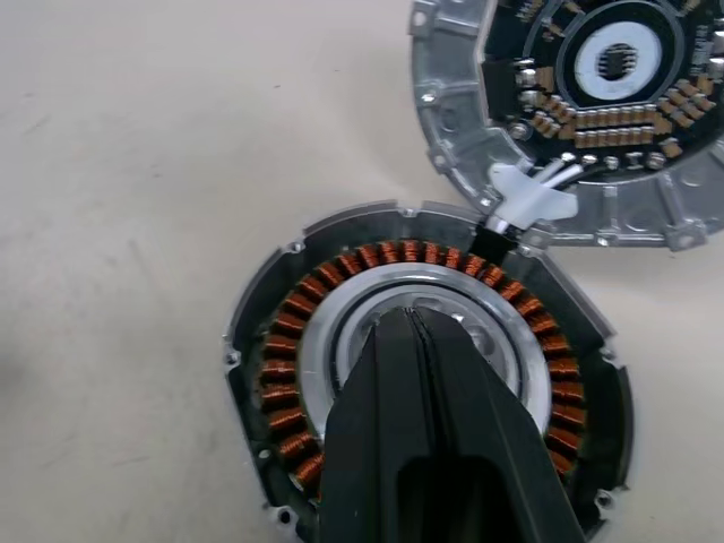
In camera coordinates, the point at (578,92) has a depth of 0.107 metres.
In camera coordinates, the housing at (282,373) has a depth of 0.102 metres.
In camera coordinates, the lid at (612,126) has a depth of 0.107 metres.
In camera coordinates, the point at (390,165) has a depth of 0.180 metres.
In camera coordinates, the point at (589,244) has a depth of 0.120 metres.
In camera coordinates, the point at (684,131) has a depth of 0.102 metres.
